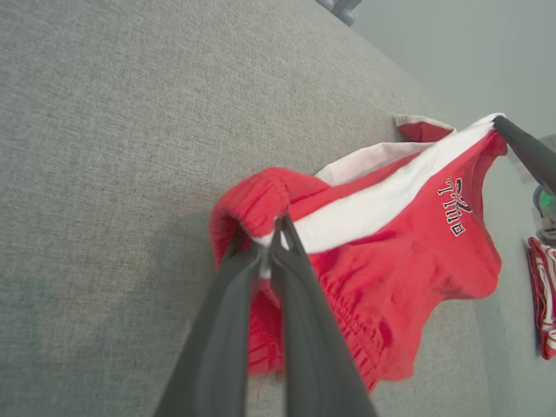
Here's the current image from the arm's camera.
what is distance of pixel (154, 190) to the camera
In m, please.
Approx. 0.136 meters

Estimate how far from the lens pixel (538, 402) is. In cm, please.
Approx. 41.0 centimeters

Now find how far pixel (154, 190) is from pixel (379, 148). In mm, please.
Approx. 183 millimeters

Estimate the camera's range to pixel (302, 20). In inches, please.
Approx. 9.9 inches

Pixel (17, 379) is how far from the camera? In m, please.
Approx. 0.095 meters

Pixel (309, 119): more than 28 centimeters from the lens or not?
No

